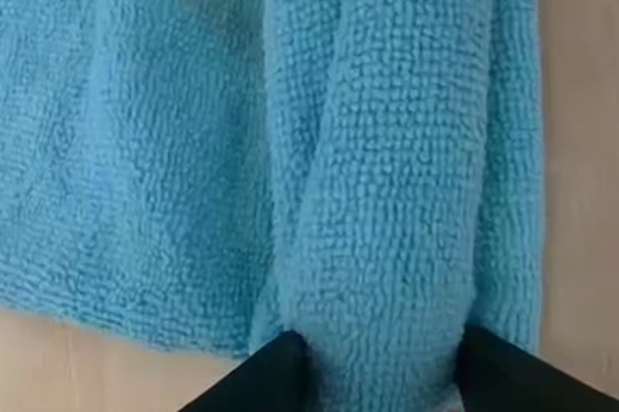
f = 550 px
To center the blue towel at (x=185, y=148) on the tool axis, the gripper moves 1.6 in left and 1.5 in up.
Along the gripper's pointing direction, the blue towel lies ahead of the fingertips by 0.8 in.
